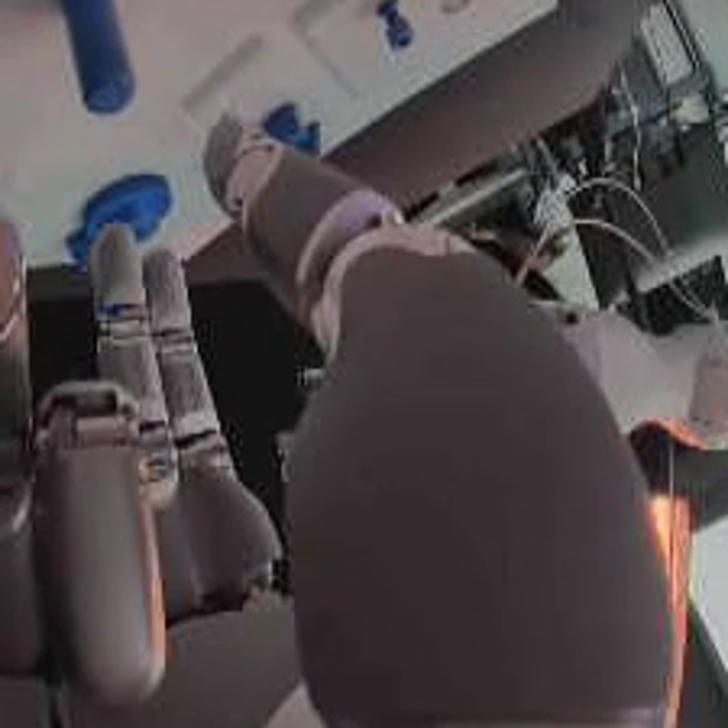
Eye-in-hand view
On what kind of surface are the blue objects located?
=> A pale, flat surface
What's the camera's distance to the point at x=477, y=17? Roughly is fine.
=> 25 cm
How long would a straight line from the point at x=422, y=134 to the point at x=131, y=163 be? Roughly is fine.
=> 30 cm
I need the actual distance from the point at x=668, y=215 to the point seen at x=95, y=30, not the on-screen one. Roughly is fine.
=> 168 cm
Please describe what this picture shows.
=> A grey robotic hand reaches towards several blue objects on a pale surface, with wires and equipment visible in the background on the right.
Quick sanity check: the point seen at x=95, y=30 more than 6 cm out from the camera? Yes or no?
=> yes
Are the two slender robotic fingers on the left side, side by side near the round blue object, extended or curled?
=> The two slender fingers are extended.
